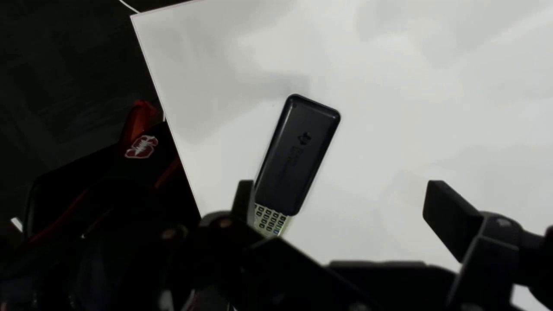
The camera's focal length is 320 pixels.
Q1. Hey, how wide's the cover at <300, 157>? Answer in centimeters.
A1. For the cover at <300, 157>, the width is 8.3 cm.

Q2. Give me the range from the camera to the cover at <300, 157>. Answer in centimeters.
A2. Relative to the camera, the cover at <300, 157> sits at a depth of 49.3 cm.

